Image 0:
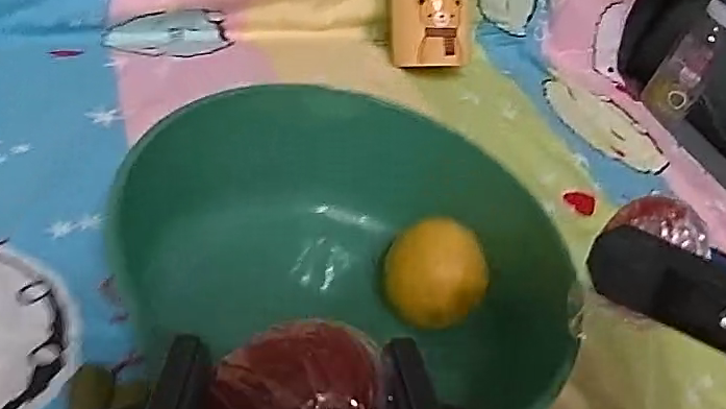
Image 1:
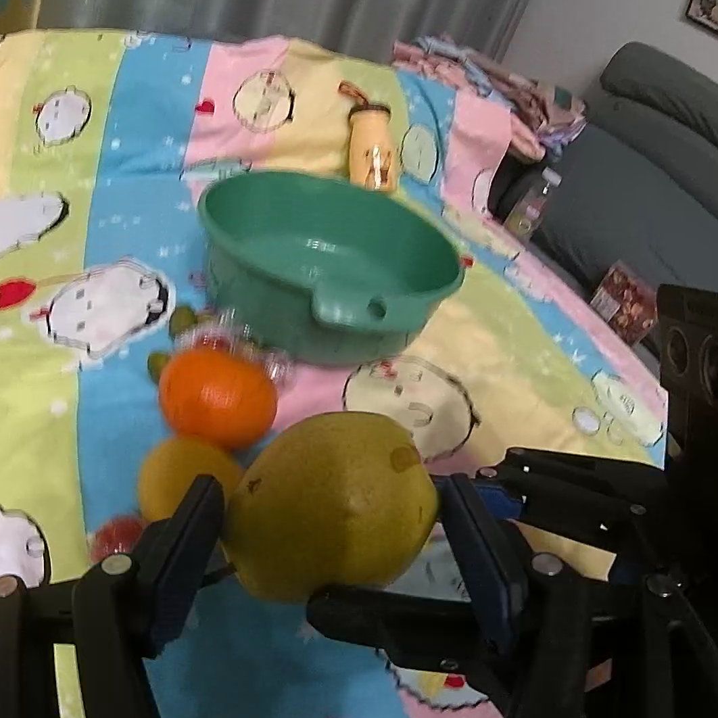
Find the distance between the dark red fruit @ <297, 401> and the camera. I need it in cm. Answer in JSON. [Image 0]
{"result_cm": 10.1}

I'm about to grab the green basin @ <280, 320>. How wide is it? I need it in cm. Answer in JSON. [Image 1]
{"result_cm": 16.9}

